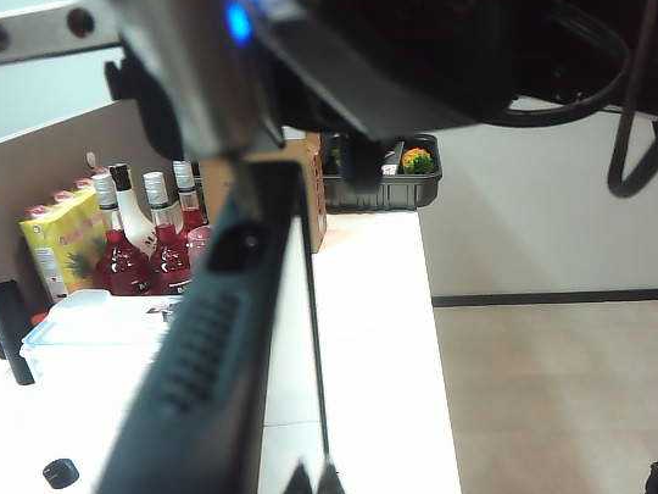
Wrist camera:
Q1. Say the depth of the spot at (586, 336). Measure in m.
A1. Roughly 2.31 meters.

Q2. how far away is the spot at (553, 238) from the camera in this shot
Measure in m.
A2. The camera is 2.47 meters from the spot at (553, 238).

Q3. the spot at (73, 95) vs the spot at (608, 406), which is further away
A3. The spot at (73, 95) lies farther out.

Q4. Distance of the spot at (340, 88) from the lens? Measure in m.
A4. It's 0.09 meters away.

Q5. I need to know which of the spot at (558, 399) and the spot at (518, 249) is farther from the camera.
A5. The spot at (518, 249), I'd say.

